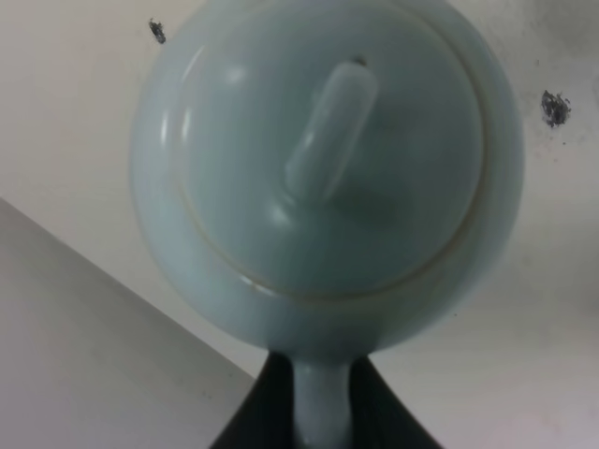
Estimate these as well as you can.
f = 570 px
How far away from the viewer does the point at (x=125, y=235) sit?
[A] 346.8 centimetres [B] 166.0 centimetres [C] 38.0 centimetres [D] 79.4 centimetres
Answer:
C
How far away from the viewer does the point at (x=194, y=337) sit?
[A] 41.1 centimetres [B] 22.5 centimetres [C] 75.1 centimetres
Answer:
A
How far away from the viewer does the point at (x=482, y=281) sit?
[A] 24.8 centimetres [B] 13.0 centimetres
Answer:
A
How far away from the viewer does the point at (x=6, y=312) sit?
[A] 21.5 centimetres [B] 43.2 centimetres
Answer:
B
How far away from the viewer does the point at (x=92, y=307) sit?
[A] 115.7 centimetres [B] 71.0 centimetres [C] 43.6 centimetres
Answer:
C
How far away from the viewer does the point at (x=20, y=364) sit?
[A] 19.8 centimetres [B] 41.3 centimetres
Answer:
B
